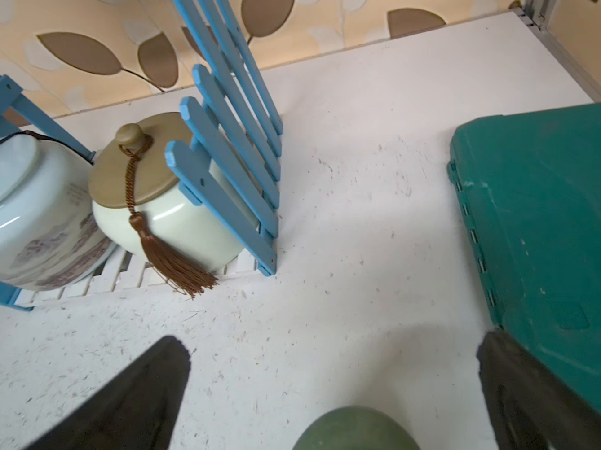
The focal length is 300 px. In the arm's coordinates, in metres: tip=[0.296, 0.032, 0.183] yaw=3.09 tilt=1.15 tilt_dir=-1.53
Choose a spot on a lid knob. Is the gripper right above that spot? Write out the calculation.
Lid knob: at (130, 134)
Going straight down, the gripper lands at: (376, 407)
Error right in the picture ≈ -0.164 m
Error up in the picture ≈ 0.154 m
Picture right, in the arm's axes = (cos(yaw), sin(yaw)) = (cos(3.09), sin(3.09)) = (-0.999, 0.052)
Picture up, in the arm's axes = (-sin(yaw), cos(yaw)) = (-0.052, -0.999)
Move = error right × picture right + error up × picture up = -0.164 × (-0.999, 0.052) + 0.154 × (-0.052, -0.999) = (0.156, -0.162) m
Goal = tip + move = (0.296, 0.032) + (0.156, -0.162) = (0.452, -0.130) m
Length of the move = √(0.156² + (-0.162)²) = 0.225 m
Lined up (within 0.02 m)? 0.225 ≥ 0.02, so no
